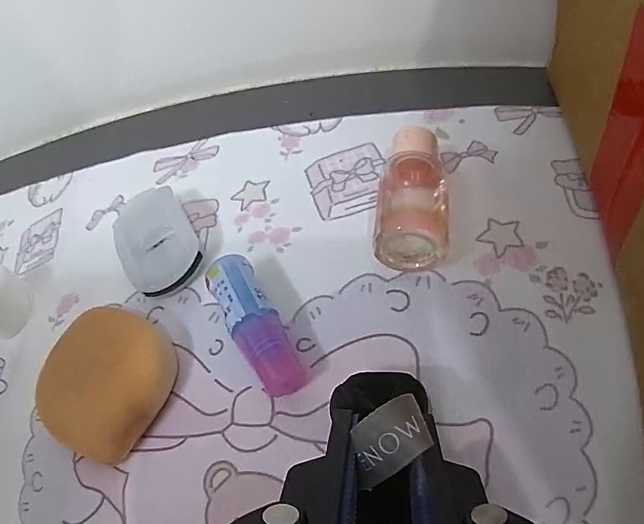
**what is distance of the surface at [113, 58] to the camera
A rough figure will do.**
0.27 metres

**what is distance of the surface at [290, 56] to the camera
A rough figure will do.**
0.26 metres

**what is distance of the pink bottle at [411, 201] to the camera
A rough figure will do.**
0.17 metres

**what is distance of the silver ribbon at [392, 435] to the camera
A rough figure will do.**
0.10 metres

**what is distance of the surface at [417, 166] to the camera
A rough figure will do.**
0.18 metres

